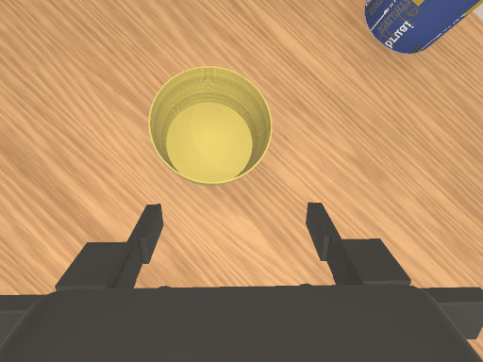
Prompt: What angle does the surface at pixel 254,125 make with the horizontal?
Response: ~82 degrees.

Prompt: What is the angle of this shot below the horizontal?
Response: ~78 degrees.

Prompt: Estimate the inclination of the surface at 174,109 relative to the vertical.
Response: ~9 degrees.

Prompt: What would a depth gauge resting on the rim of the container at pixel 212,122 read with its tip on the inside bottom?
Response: ~43 mm.

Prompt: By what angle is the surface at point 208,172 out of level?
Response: ~0 degrees.

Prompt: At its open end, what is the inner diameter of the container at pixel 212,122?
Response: ~78 mm.

